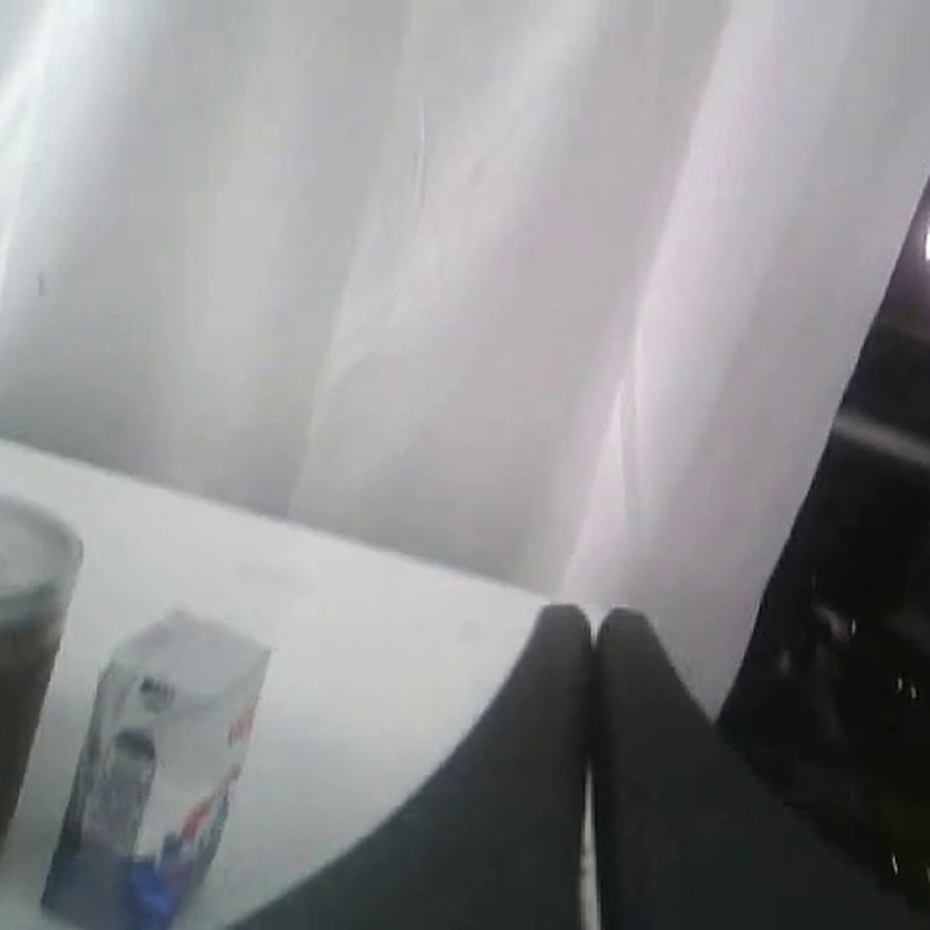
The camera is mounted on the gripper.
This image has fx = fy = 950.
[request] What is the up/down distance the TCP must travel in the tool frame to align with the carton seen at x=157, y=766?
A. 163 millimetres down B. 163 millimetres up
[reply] A
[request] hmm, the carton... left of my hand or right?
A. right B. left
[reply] B
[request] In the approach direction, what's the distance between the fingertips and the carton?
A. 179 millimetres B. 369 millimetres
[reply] A
